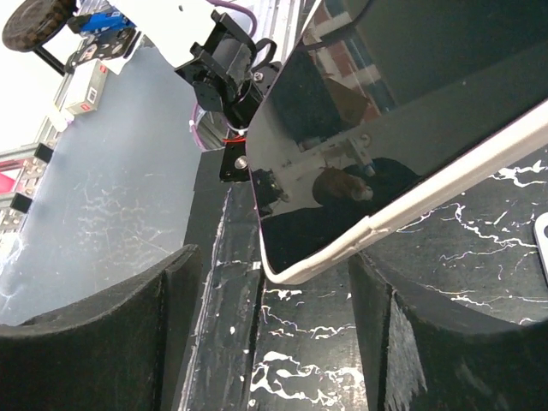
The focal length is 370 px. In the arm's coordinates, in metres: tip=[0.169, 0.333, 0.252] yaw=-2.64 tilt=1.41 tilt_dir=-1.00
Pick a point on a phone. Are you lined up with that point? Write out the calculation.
Phone: pixel (474, 77)
Going straight down, the gripper lands at: (273, 253)
Error right in the image ≈ 0.071 m
Error up in the image ≈ -0.009 m, after correcting for the viewing angle (in raw pixels, the point is above the landing spot)
Image right, in the arm's axes = (cos(yaw), sin(yaw)) = (cos(-2.64), sin(-2.64)) = (-0.877, -0.481)
Image up, in the arm's axes = (-sin(yaw), cos(yaw)) = (0.481, -0.877)
Move = error right * image right + error up * image up = 0.071 * (-0.877, -0.481) + (-0.009) * (0.481, -0.877) = (-0.067, -0.026) m
Target = tip + move = (0.169, 0.333) + (-0.067, -0.026) = (0.102, 0.307) m
Length of the move = sqrt((-0.067)^2 + (-0.026)^2) = 0.072 m
Lined up (within 0.02 m)? 0.072 >= 0.02, so no
